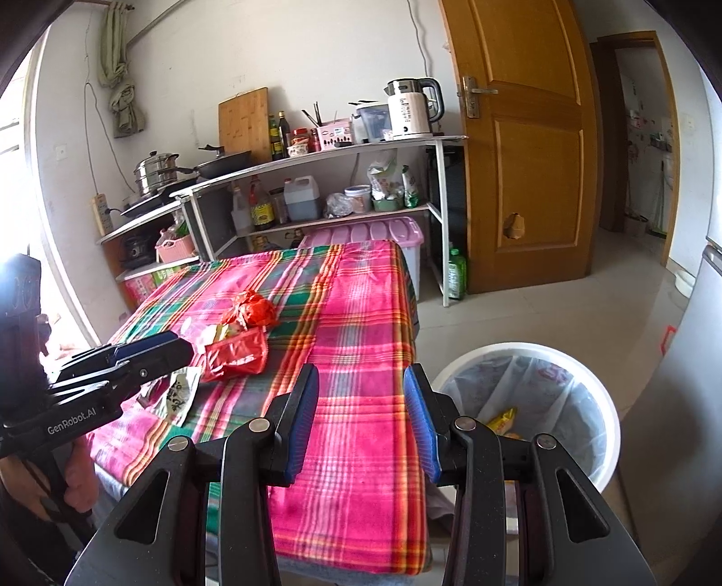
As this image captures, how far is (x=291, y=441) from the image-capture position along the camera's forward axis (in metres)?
0.075

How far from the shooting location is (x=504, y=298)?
1.195 meters

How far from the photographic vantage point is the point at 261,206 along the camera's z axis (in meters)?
1.243

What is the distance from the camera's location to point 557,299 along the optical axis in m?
1.112

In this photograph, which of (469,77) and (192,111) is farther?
(192,111)

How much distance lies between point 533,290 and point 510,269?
0.596 feet

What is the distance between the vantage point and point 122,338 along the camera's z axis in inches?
16.04

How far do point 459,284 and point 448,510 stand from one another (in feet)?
3.561

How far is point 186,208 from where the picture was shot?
951mm

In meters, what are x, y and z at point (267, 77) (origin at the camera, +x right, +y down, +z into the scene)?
(-0.481, -1.187, 1.036)

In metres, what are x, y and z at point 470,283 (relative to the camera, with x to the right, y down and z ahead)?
(0.520, -0.095, 1.223)

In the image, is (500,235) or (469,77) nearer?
(469,77)

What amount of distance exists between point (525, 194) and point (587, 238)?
1.662 feet

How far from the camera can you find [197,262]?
1.106 m

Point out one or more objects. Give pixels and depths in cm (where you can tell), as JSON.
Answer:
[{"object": "wooden door", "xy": [528, 149], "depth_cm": 87.5}, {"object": "shelf rack", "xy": [328, 155]}, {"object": "red packet", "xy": [237, 354], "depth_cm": 31.6}, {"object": "bin", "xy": [528, 406], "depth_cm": 33.6}]

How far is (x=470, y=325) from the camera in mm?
1086

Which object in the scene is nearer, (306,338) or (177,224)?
(306,338)

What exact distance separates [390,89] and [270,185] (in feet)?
2.567
